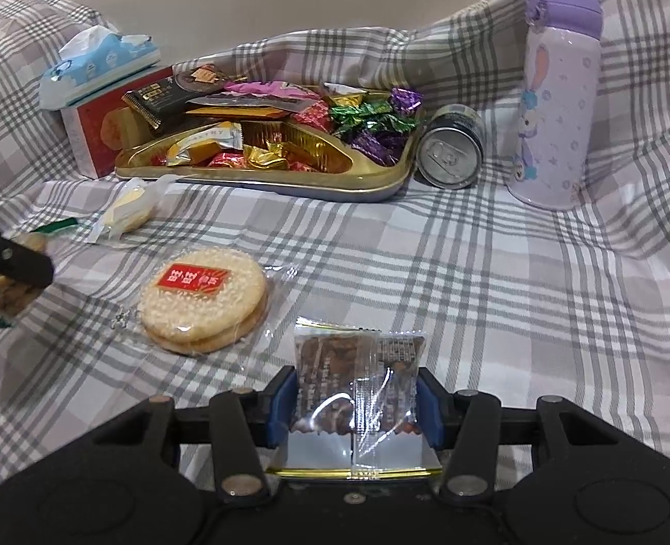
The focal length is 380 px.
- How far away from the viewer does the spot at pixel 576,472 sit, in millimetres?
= 50
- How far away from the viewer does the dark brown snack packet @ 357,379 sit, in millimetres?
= 131
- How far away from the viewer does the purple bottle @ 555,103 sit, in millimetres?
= 238
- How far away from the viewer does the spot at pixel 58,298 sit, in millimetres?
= 224
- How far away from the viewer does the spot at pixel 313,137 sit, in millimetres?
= 308
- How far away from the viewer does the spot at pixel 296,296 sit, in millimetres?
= 215
